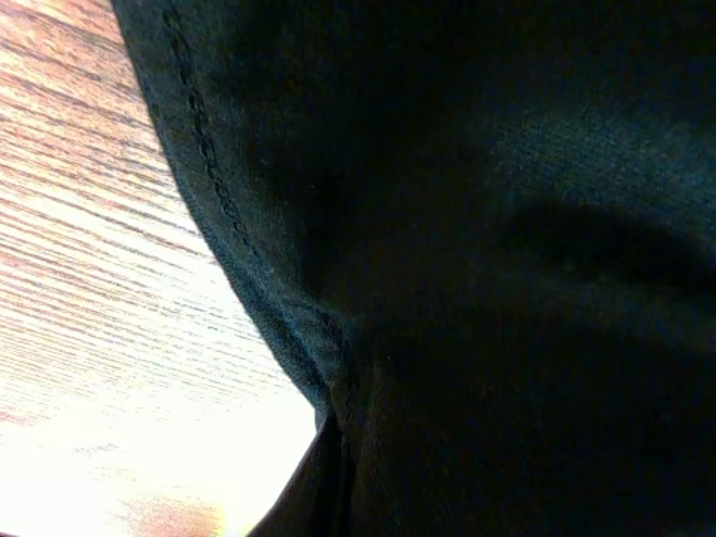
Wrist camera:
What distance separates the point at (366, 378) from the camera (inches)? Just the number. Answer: 3.5
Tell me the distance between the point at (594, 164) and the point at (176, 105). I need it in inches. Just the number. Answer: 2.2
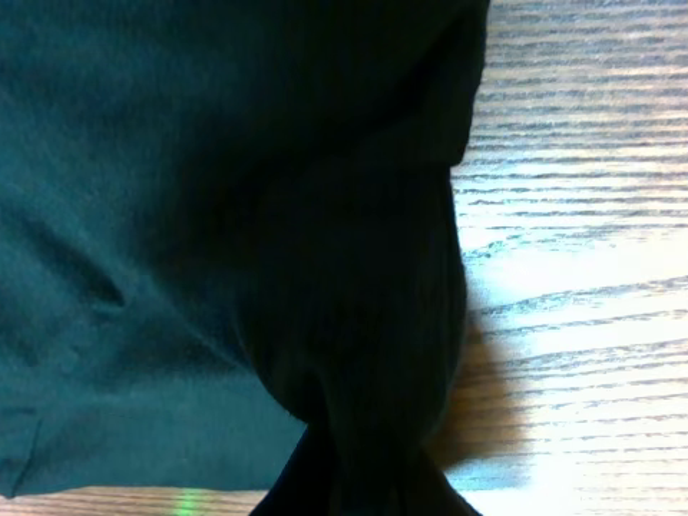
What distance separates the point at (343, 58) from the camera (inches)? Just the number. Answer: 3.4
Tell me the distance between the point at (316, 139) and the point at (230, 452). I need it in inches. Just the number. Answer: 4.6
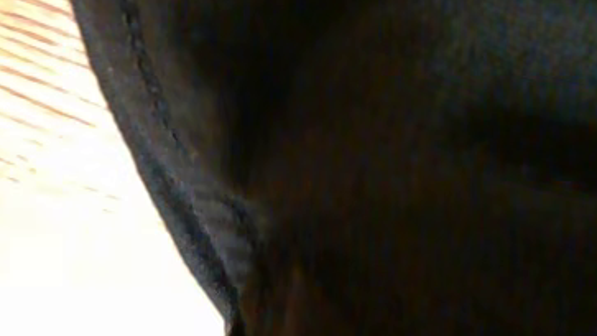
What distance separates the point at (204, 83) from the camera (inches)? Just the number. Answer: 2.9
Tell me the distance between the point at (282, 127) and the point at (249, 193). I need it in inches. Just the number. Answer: 0.5
